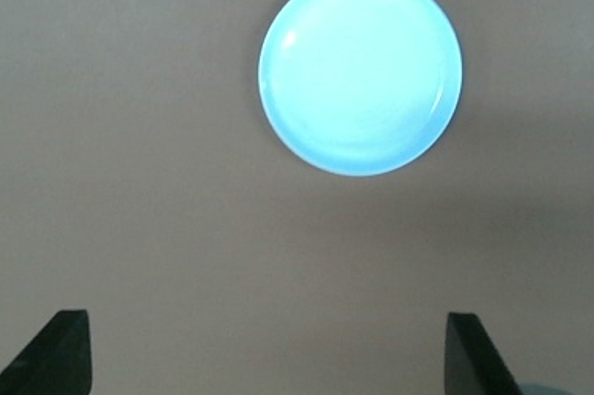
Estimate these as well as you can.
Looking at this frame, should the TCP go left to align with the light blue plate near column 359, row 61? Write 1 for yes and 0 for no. 0
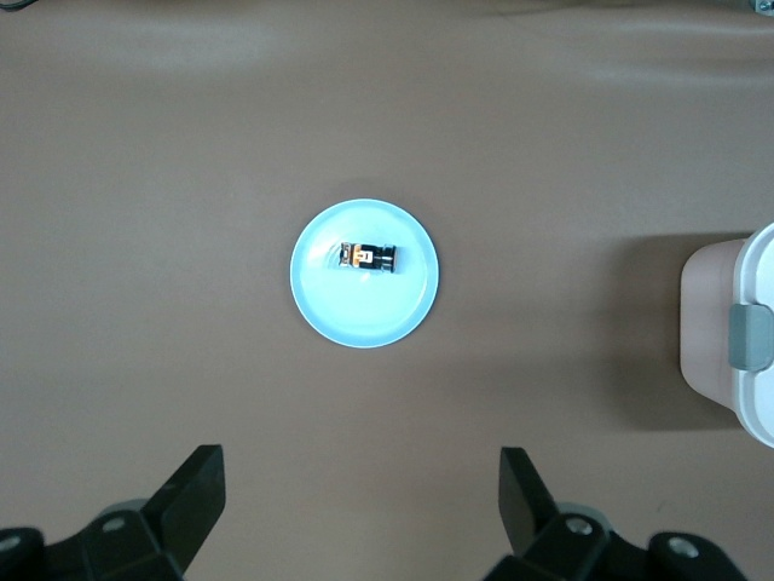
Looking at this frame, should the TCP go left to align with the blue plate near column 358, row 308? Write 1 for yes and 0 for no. 1
